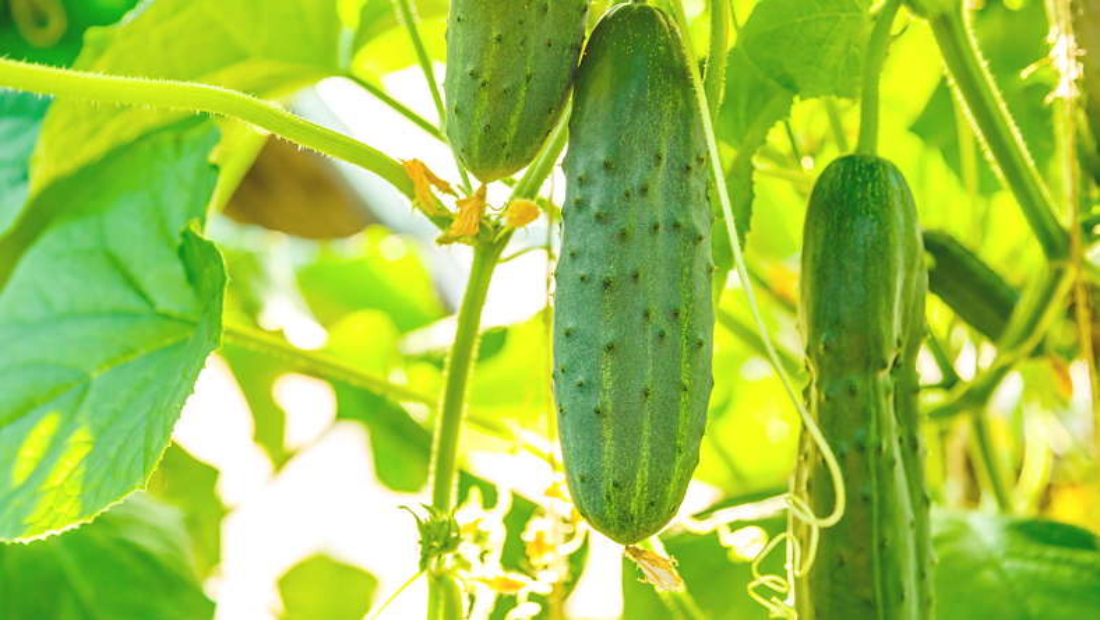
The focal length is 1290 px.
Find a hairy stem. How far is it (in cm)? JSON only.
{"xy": [998, 129], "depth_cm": 30.7}
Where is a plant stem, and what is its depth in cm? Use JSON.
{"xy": [461, 374], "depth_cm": 30.3}
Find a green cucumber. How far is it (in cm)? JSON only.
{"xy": [969, 285], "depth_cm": 34.7}
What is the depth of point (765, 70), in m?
0.312
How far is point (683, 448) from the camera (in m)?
0.250
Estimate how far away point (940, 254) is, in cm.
34.6
